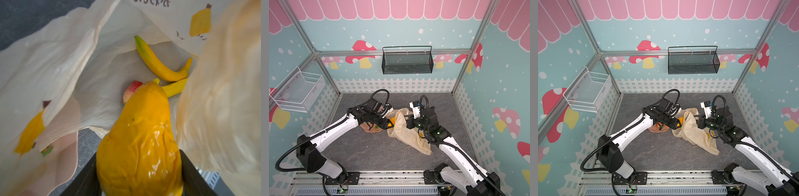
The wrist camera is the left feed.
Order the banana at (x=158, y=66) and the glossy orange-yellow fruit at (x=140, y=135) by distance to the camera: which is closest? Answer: The glossy orange-yellow fruit
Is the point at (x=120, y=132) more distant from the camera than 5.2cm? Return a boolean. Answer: True
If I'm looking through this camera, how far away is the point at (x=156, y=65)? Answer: 27.2cm
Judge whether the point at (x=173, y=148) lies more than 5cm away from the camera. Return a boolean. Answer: True
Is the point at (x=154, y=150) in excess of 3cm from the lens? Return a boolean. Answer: True
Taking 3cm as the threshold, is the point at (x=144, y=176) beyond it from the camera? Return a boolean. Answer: True
